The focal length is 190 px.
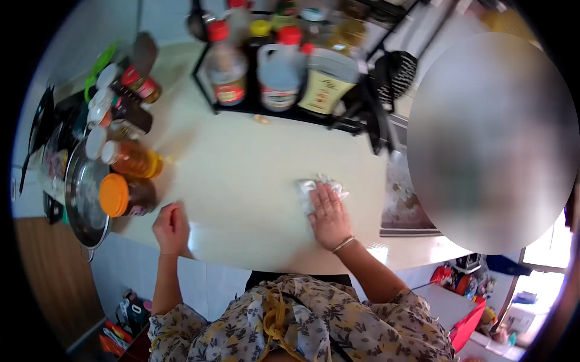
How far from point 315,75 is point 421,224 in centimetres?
77.5

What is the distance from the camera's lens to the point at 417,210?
2.253ft

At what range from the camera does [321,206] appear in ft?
1.348

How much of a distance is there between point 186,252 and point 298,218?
28.4cm

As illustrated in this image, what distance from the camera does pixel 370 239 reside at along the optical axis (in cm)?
46.2

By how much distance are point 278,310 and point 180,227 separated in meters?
0.292

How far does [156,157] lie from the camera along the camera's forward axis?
1.165 feet

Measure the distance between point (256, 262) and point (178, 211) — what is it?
0.233 meters

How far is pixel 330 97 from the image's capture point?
30.4cm

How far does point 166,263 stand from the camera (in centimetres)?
31.0

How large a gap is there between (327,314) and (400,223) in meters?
0.610

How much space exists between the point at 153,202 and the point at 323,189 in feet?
1.373

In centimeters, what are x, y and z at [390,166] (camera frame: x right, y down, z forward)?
(37.8, -7.7, 66.4)

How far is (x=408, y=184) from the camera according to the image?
67.7 cm

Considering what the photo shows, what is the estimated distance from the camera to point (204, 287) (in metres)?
1.152

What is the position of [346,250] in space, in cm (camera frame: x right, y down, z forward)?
(11.1, 13.9, 37.4)

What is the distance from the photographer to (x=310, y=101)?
34.2 cm

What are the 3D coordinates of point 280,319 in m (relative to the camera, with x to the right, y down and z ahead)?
(-0.018, 0.167, 0.189)
